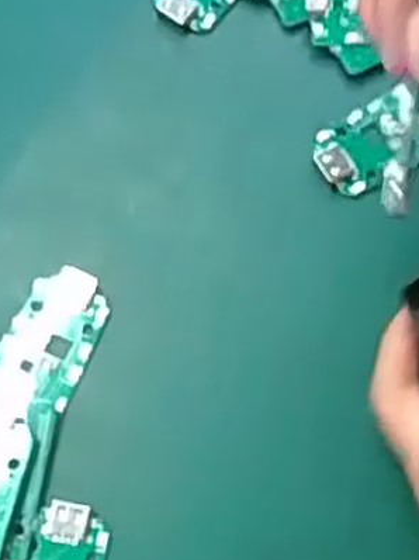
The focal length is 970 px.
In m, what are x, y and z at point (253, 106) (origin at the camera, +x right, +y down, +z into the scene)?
(0.018, -0.067, 0.395)

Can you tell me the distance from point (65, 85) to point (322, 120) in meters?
0.10

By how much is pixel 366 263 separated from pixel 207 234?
0.06 metres

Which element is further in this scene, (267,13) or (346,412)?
(267,13)

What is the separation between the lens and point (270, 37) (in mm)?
405

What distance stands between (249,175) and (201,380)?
3.25 inches

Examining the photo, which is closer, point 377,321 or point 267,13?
point 377,321

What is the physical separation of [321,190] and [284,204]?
15 millimetres

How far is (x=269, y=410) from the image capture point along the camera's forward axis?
362 millimetres

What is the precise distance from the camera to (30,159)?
0.39 metres

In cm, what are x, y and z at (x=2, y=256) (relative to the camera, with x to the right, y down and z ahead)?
(-7.6, -0.8, 37.5)

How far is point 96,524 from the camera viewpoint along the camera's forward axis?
0.34m

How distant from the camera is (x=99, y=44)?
410mm

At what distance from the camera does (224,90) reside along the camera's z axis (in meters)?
0.40

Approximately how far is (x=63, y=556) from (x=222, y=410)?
0.256 ft

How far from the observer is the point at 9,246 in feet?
1.23

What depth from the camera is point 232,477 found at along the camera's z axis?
0.35 meters

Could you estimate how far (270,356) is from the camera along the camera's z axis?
0.37 m

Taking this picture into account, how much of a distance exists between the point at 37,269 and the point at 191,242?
5.8cm

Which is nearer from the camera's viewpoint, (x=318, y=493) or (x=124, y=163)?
(x=318, y=493)

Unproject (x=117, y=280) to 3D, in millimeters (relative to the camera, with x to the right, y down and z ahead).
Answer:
(-34, 1, 371)
